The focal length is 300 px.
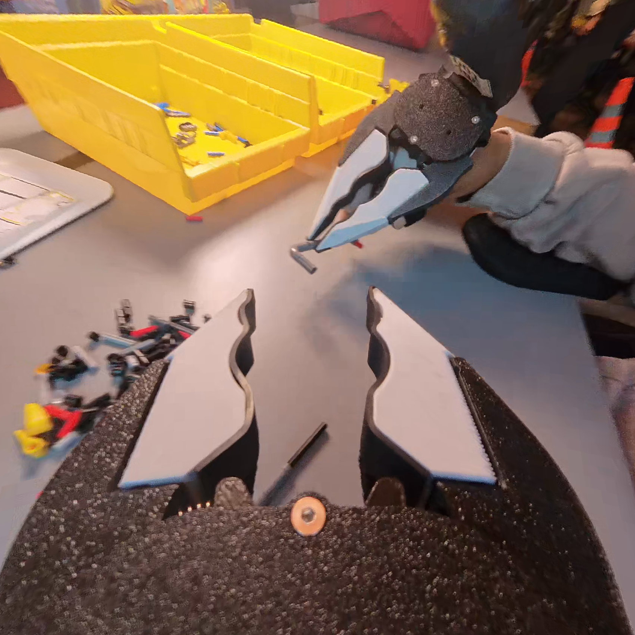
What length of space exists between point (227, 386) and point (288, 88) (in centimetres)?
42.9

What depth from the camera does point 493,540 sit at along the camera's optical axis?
0.170 ft

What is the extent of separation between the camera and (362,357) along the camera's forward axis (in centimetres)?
24.4

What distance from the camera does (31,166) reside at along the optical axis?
0.33 m

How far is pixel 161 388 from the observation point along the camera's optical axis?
0.268ft

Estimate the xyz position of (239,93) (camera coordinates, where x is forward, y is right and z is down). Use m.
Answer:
(0.425, -0.107, -0.306)

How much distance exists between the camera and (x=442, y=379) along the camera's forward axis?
0.281 feet

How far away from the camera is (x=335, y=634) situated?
0.128 feet

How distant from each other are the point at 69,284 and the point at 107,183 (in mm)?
153

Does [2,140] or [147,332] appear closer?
[147,332]

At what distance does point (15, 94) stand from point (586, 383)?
2621mm

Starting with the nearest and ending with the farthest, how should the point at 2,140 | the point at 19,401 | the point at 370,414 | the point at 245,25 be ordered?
the point at 370,414
the point at 19,401
the point at 2,140
the point at 245,25

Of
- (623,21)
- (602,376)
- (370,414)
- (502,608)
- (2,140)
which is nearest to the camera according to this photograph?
(502,608)

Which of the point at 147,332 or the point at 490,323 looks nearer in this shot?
the point at 147,332

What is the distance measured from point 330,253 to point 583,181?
239 millimetres

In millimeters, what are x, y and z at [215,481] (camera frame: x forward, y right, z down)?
(64, -22, 35)

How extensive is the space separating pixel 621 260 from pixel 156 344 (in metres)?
0.45

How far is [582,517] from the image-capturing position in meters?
0.06

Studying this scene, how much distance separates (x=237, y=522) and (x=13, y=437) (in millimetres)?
201

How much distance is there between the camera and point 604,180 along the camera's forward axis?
0.28 metres

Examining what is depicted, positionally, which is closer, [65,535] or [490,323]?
[65,535]

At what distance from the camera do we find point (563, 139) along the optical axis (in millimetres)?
288

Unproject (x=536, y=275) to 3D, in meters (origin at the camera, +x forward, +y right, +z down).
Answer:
(0.328, 0.237, -0.045)
